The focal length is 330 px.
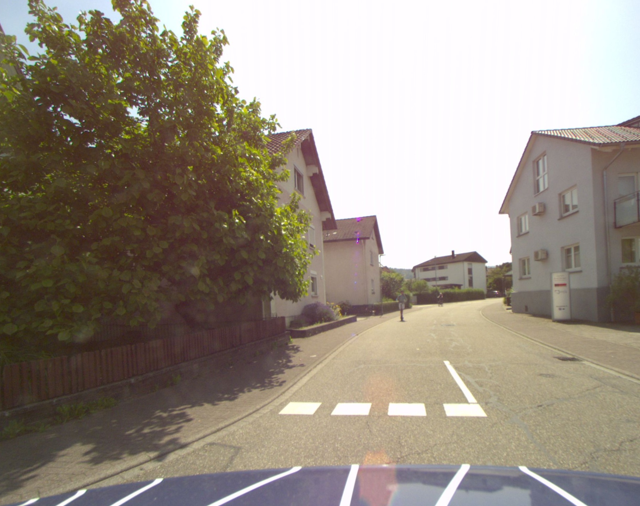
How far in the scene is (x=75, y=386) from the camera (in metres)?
4.62

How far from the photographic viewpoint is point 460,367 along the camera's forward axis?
6.94 m

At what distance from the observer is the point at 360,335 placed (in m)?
13.9

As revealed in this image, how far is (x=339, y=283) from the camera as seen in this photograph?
29461 millimetres

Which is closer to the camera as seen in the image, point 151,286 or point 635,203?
point 151,286

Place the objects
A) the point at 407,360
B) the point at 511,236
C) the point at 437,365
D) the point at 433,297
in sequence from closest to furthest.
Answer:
the point at 437,365
the point at 407,360
the point at 511,236
the point at 433,297

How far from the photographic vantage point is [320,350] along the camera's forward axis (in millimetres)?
10125

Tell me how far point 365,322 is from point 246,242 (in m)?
14.7

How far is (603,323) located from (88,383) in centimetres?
1702

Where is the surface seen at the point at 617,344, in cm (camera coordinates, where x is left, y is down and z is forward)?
(-870, 259, 836)

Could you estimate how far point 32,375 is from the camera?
16.0 ft

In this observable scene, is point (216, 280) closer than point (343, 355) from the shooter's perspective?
Yes

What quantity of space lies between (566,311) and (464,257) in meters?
67.0

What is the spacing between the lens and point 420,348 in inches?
391

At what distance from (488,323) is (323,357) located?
11.8 m

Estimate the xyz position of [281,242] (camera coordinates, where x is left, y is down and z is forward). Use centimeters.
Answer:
(86, -21, 802)

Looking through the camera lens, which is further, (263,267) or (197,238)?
(263,267)

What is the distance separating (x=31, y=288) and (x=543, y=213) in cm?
2027

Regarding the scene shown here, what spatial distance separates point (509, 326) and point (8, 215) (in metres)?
16.8

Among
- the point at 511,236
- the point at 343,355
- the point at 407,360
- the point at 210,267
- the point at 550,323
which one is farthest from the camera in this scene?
the point at 511,236

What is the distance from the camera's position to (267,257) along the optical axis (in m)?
8.00

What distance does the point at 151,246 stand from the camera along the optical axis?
6.60 m

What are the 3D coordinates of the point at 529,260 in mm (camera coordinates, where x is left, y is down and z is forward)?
(-13048, 379, 19079)
